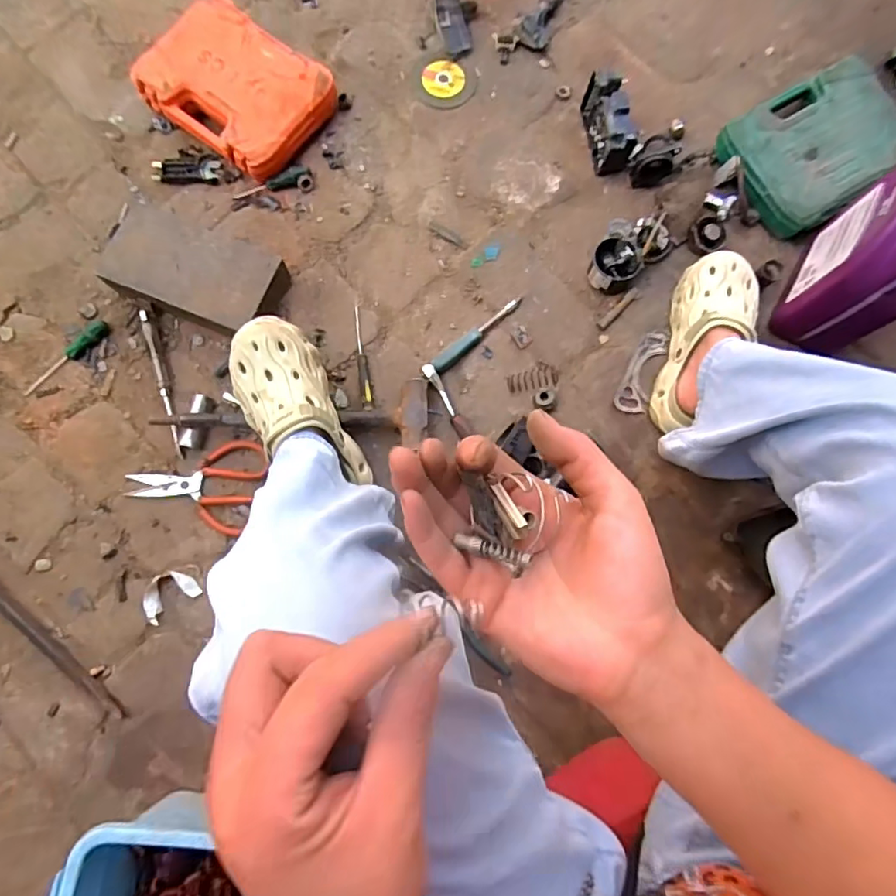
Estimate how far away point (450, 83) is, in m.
0.87
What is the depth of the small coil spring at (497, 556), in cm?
25.3
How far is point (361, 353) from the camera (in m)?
0.79
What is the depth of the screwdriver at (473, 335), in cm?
79.8
